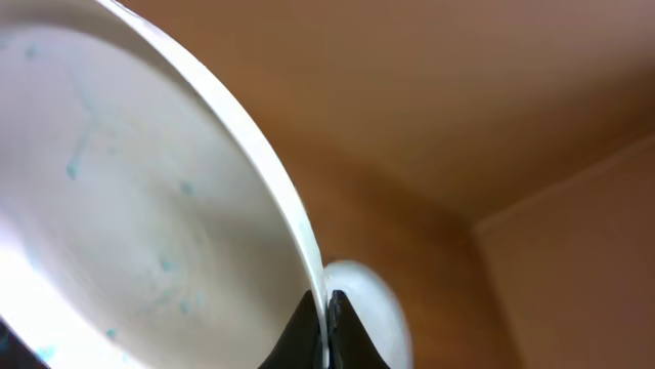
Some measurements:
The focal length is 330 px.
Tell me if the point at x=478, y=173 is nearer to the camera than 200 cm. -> yes
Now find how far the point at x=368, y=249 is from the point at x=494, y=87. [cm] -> 36.6 cm
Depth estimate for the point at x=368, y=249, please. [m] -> 0.553 m
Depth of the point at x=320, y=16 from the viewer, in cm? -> 49.4 cm
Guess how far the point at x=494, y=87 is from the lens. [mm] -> 592 mm
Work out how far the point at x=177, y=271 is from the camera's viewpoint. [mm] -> 124 mm
